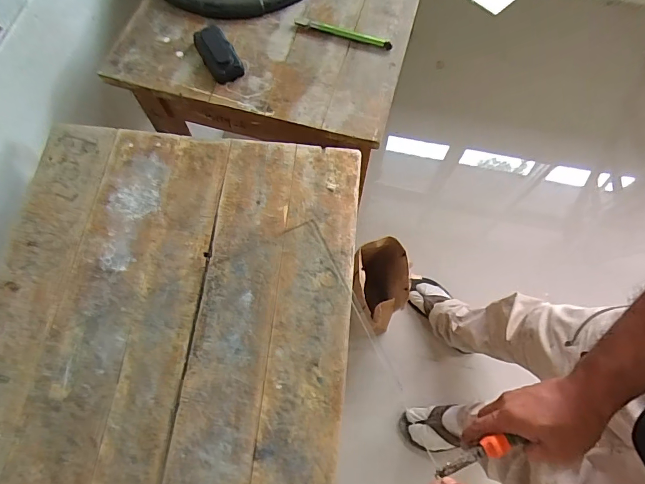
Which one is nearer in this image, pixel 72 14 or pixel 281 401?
pixel 281 401

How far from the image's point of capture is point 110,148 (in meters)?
0.594

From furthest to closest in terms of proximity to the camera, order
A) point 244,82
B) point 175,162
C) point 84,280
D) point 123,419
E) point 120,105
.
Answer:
point 120,105, point 244,82, point 175,162, point 84,280, point 123,419

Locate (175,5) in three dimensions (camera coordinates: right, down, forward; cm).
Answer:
(-26.4, -42.5, 72.5)

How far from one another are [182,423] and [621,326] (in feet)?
1.574

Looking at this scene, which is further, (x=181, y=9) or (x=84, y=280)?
(x=181, y=9)

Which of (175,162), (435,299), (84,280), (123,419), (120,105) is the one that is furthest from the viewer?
(435,299)

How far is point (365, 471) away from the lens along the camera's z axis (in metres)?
1.093

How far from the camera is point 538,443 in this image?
42.5cm

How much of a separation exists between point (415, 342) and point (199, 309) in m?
0.858

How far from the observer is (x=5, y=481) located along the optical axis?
0.443 m

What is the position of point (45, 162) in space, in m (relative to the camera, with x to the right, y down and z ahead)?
(-0.405, -0.117, 0.589)

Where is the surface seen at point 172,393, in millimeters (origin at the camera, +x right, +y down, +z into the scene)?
(-178, 179, 478)

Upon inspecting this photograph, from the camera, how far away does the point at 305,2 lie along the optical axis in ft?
2.437

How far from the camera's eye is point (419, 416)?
112.9cm

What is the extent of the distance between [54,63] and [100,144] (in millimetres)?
201

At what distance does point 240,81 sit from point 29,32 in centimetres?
32.5

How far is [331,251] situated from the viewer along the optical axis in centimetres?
54.4

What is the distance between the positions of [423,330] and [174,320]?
2.919 feet

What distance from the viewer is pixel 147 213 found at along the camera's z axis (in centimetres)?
56.1

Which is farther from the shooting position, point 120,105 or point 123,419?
point 120,105

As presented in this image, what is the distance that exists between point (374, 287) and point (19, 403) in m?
0.811

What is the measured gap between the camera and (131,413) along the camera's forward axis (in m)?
0.468
